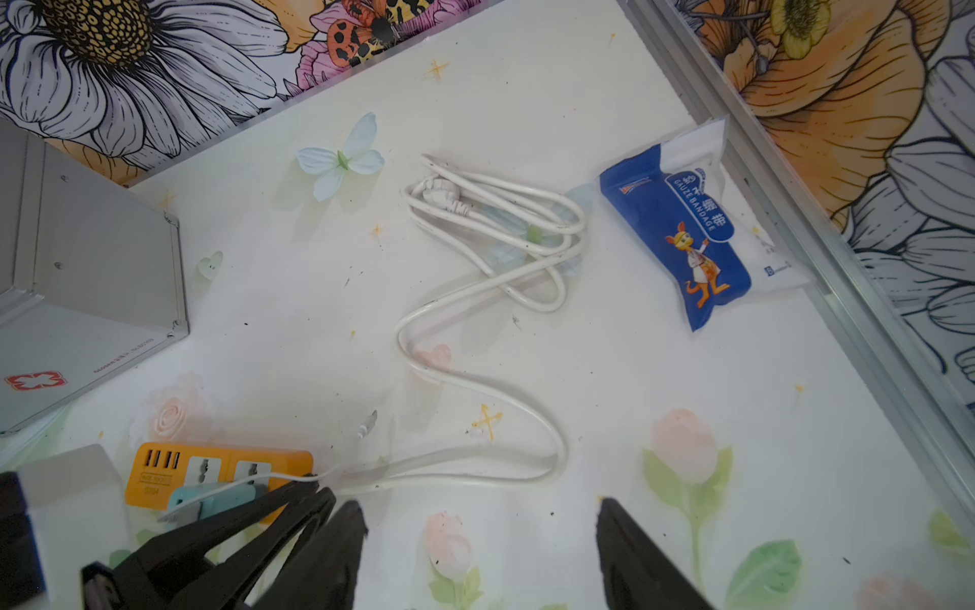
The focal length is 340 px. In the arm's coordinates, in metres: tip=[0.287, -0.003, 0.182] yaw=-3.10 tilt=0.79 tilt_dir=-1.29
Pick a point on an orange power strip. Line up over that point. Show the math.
Orange power strip: pixel (170, 466)
Going straight down, the gripper lands at: (533, 461)
Offset right in the picture ≈ -0.312 m
Offset up in the picture ≈ -0.009 m
Picture right, in the arm's axes = (cos(yaw), sin(yaw)) = (cos(-3.10), sin(-3.10)) = (-0.999, -0.042)
Picture up, in the arm's axes = (-sin(yaw), cos(yaw)) = (0.042, -0.999)
Move = offset right * picture right + offset up * picture up = -0.312 * (-0.999, -0.042) + (-0.009) * (0.042, -0.999) = (0.311, 0.022) m
Goal = tip + move = (0.287, -0.003) + (0.311, 0.022) = (0.598, 0.019) m
Length of the move = sqrt(0.311^2 + 0.022^2) = 0.312 m
Lined up before moving (within 0.02 m)? 0.312 >= 0.02, so no
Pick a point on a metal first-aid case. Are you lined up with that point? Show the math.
Metal first-aid case: pixel (93, 306)
Going straight down, the gripper lands at: (533, 461)
Offset right in the picture ≈ -0.367 m
Offset up in the picture ≈ 0.114 m
Picture right, in the arm's axes = (cos(yaw), sin(yaw)) = (cos(-3.10), sin(-3.10)) = (-0.999, -0.042)
Picture up, in the arm's axes = (-sin(yaw), cos(yaw)) = (0.042, -0.999)
Move = offset right * picture right + offset up * picture up = -0.367 * (-0.999, -0.042) + 0.114 * (0.042, -0.999) = (0.371, -0.098) m
Goal = tip + move = (0.287, -0.003) + (0.371, -0.098) = (0.658, -0.101) m
Length of the move = sqrt(0.371^2 + (-0.098)^2) = 0.384 m
Lined up (within 0.02 m)? 0.384 >= 0.02, so no
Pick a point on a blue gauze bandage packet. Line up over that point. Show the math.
Blue gauze bandage packet: pixel (702, 234)
Going straight down, the gripper lands at: (533, 461)
Offset right in the picture ≈ 0.130 m
Offset up in the picture ≈ 0.150 m
Picture right, in the arm's axes = (cos(yaw), sin(yaw)) = (cos(-3.10), sin(-3.10)) = (-0.999, -0.042)
Picture up, in the arm's axes = (-sin(yaw), cos(yaw)) = (0.042, -0.999)
Move = offset right * picture right + offset up * picture up = 0.130 * (-0.999, -0.042) + 0.150 * (0.042, -0.999) = (-0.124, -0.155) m
Goal = tip + move = (0.287, -0.003) + (-0.124, -0.155) = (0.163, -0.158) m
Length of the move = sqrt((-0.124)^2 + (-0.155)^2) = 0.198 m
Lined up before moving (within 0.02 m)? 0.198 >= 0.02, so no
